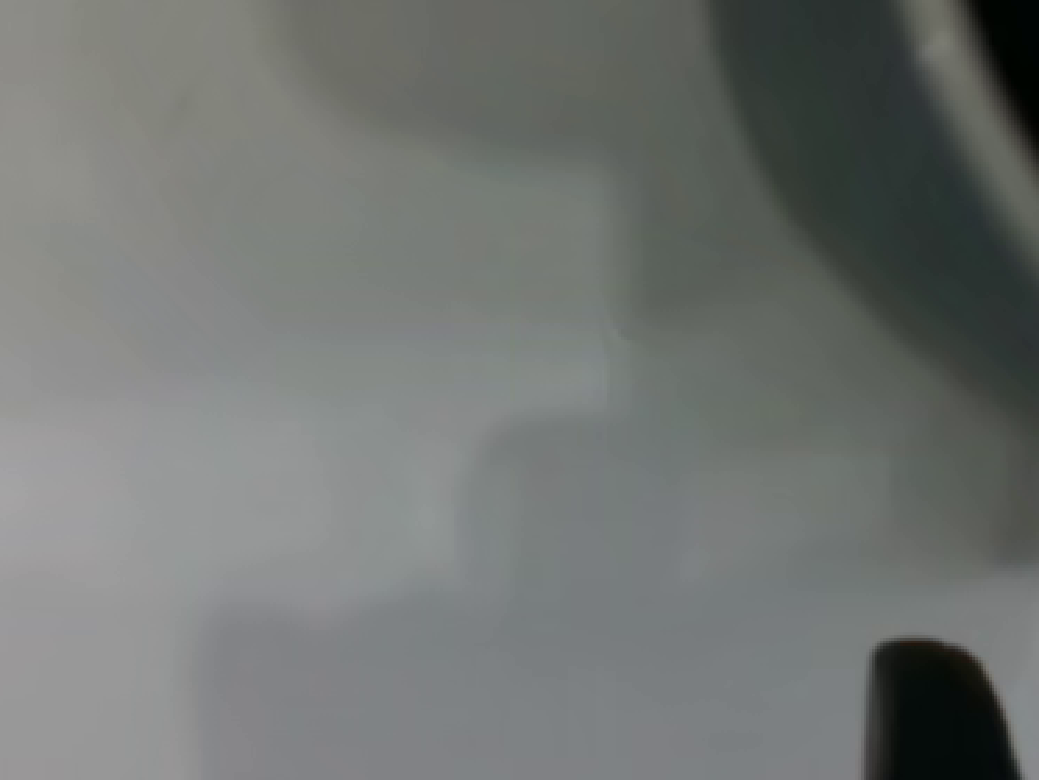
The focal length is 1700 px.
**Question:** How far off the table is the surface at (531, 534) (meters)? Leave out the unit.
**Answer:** 0.000

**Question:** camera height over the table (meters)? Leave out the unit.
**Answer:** 0.183

